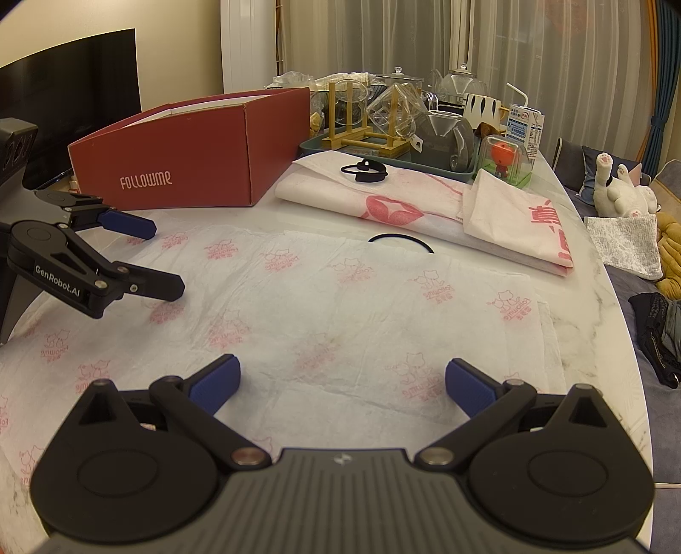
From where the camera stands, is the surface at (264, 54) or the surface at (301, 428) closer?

surface at (301, 428)

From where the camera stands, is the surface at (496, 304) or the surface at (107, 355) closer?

surface at (107, 355)

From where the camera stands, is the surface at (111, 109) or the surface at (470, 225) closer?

surface at (470, 225)

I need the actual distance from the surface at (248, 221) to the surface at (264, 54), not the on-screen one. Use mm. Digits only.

1997

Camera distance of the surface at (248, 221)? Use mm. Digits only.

282

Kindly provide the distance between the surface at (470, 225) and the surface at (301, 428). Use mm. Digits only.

198

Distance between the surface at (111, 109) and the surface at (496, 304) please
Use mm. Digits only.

1950

